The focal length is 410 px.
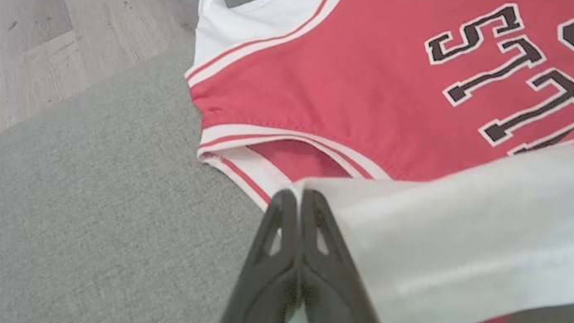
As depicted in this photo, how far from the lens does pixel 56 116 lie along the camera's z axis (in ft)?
1.014

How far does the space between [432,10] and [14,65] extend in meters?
1.031

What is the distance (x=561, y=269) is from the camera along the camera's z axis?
0.116 metres

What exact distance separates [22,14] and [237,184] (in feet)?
3.829

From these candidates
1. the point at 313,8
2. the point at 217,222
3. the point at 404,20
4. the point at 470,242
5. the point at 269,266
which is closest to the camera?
the point at 269,266

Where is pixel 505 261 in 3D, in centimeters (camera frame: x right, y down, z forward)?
(6.4, 3.0, 11.6)

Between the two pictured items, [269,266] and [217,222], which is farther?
[217,222]

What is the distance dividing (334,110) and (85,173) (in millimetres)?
162

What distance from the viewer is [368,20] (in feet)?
0.891

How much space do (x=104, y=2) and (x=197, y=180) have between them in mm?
1003

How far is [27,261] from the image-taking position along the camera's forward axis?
23.2 centimetres

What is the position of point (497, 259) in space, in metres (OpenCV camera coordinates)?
(0.062, 0.029, 0.116)

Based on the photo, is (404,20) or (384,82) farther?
(404,20)

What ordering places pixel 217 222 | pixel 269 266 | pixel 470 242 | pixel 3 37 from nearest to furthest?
pixel 269 266 < pixel 470 242 < pixel 217 222 < pixel 3 37

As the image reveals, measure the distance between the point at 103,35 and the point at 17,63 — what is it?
0.216m

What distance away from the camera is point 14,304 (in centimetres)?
21.9

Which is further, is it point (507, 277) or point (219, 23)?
point (219, 23)

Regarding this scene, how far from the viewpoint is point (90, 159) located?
26.7 cm

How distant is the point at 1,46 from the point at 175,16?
462 millimetres

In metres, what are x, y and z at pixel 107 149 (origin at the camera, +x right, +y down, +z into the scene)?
(-0.118, -0.008, 0.269)

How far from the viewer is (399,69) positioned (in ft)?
0.787

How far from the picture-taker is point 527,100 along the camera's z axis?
8.25 inches

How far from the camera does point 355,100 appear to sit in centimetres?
23.2
